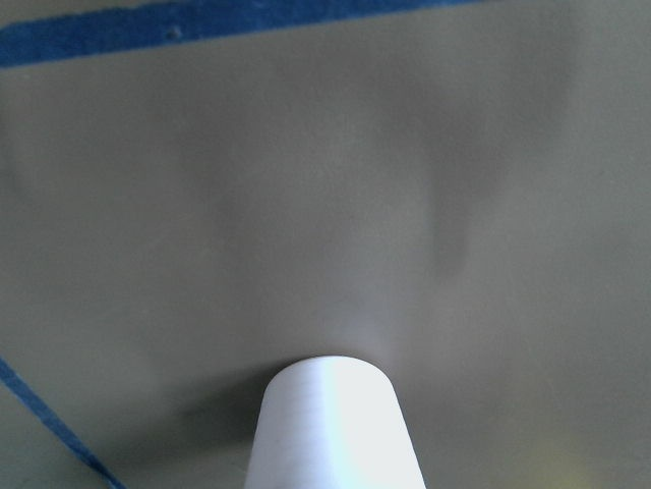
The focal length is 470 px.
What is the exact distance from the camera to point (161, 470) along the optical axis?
26.1cm

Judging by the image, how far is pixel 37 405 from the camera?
213mm

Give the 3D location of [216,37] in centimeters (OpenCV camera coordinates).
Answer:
(-2.7, -5.0, 11.4)

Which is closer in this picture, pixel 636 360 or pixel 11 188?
pixel 11 188

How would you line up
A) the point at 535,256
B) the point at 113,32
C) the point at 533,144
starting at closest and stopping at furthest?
the point at 113,32
the point at 533,144
the point at 535,256

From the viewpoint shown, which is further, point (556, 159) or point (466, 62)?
point (556, 159)

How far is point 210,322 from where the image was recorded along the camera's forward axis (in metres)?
0.181

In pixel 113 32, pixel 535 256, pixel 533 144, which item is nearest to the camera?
pixel 113 32

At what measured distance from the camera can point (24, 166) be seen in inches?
5.27

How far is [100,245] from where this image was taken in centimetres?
15.4

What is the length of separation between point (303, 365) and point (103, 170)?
10.8 centimetres

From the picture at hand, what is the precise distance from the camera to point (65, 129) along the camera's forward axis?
0.127m

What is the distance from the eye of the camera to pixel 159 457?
0.823 feet

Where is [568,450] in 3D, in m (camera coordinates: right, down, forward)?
(0.138, 0.119, 0.269)

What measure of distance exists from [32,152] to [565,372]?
8.89 inches

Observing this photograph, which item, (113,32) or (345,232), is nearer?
(113,32)

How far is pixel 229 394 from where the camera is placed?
21.5 centimetres

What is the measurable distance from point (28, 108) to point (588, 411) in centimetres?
27.1

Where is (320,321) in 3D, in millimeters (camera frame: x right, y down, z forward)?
(-2, 31, 185)

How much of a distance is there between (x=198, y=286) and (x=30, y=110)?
75mm

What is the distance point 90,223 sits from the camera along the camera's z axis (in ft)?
0.486

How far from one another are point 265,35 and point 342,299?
0.097 meters

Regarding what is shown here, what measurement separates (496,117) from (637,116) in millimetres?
41
